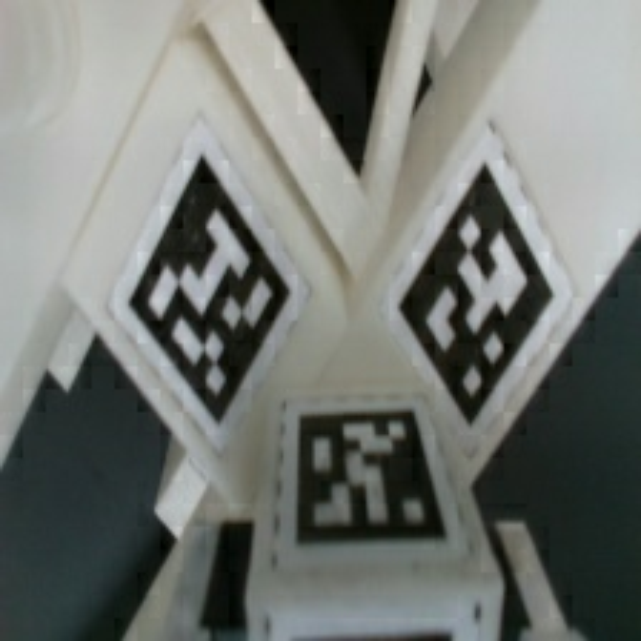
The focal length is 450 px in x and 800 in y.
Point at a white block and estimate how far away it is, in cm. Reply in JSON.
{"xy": [387, 542], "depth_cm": 6.1}
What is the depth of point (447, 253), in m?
0.087
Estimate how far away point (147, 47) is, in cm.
7.8
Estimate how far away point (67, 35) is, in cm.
7.4
